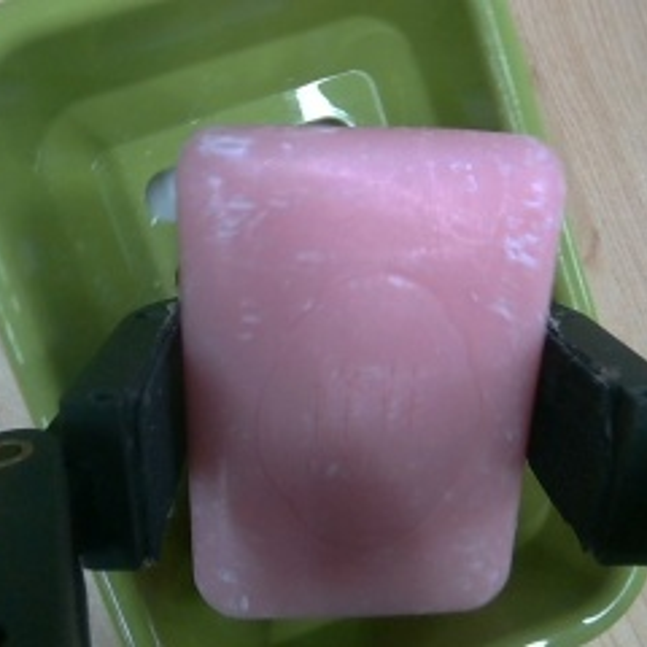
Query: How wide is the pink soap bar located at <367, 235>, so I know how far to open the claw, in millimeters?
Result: From the image, the width of the pink soap bar located at <367, 235> is estimated at 42 millimeters.
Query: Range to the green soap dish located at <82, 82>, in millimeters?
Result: The estimated depth of the green soap dish located at <82, 82> from the camera is 98 millimeters.
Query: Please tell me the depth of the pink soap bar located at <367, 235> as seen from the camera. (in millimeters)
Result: Relative to the camera, the pink soap bar located at <367, 235> sits at a depth of 64 millimeters.
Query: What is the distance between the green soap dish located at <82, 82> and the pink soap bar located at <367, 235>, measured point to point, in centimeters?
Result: Measured point to point, the green soap dish located at <82, 82> and the pink soap bar located at <367, 235> are 6.5 centimeters apart.
